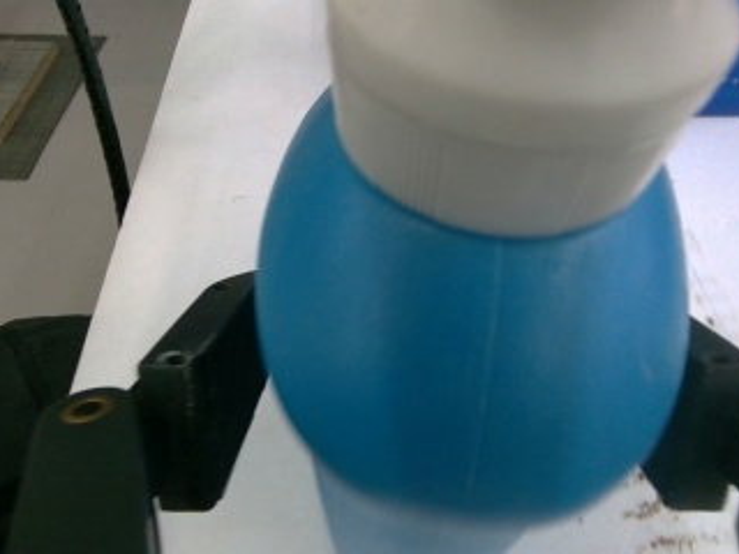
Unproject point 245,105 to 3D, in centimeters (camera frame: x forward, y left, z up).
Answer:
(32.7, 8.0, 11.2)

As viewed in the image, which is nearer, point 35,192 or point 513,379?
point 513,379

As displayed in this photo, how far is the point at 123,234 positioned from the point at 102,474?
0.24 metres

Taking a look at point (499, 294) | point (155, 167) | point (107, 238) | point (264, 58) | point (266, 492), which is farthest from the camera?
point (107, 238)

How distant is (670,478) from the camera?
7.7cm

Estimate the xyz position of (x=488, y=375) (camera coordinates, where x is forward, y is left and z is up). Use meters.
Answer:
(0.058, -0.014, -0.011)

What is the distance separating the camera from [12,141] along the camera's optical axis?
120.4cm

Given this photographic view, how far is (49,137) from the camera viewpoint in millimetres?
1214

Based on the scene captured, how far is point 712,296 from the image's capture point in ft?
0.81

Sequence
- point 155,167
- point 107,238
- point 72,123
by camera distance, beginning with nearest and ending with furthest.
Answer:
point 155,167, point 107,238, point 72,123

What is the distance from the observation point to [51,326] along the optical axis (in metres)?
0.36

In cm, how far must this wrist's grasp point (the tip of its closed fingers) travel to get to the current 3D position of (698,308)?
19.8

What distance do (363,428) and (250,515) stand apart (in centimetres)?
15.2

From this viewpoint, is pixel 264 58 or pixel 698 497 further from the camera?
pixel 264 58

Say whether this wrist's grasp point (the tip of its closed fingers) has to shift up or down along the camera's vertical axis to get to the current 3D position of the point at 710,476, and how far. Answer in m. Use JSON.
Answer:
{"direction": "down", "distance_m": 0.024}

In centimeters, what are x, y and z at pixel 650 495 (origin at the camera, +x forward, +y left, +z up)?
(19.4, -10.9, -8.5)

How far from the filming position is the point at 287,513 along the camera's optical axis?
0.19m

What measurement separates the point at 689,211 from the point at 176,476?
29.8 centimetres

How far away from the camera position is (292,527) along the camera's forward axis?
187 millimetres

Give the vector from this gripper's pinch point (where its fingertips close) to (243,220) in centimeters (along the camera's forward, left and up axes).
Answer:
(15.9, 7.8, 3.7)

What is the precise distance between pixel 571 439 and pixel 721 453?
0.105ft

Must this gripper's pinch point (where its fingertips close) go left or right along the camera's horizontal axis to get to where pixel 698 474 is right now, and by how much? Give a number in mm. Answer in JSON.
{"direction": "right", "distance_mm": 40}

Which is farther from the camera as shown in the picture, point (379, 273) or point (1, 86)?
point (1, 86)

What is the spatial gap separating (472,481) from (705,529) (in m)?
0.18

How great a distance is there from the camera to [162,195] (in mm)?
282

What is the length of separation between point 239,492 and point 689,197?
0.28m

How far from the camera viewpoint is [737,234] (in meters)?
0.27
